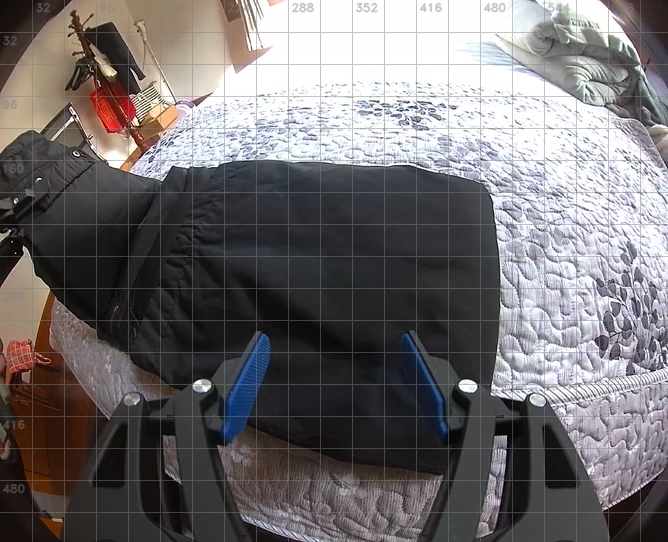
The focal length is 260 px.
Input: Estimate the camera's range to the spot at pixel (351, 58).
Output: 63.9 cm.
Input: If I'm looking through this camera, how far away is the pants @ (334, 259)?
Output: 17.7 cm.
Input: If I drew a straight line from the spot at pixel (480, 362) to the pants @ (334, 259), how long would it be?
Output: 11.8 cm.
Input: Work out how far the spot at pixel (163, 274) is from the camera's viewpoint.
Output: 20.0 cm.
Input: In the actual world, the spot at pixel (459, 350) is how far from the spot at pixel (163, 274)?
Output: 24.8 cm.
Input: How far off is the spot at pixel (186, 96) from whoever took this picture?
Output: 178.9 cm.
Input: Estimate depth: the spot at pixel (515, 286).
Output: 17.9 cm.
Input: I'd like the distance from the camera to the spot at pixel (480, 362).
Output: 12.8 cm.
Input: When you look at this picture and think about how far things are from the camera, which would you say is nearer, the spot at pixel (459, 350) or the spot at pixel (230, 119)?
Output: The spot at pixel (459, 350).
